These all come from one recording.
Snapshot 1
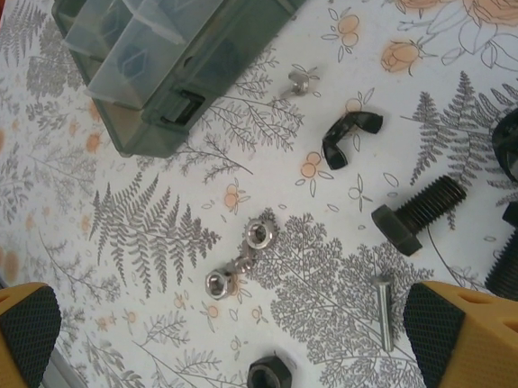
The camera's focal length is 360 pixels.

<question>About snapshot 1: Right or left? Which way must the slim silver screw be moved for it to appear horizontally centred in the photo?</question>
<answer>left</answer>
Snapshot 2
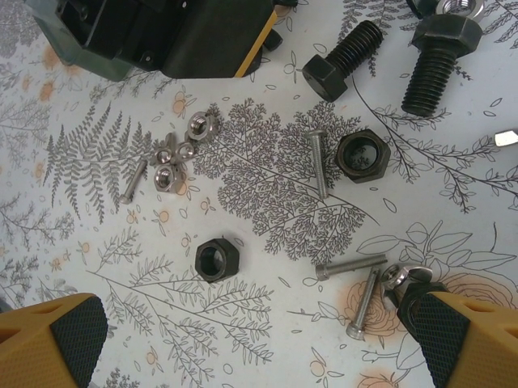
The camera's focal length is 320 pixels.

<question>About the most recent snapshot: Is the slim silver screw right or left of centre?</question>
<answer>right</answer>
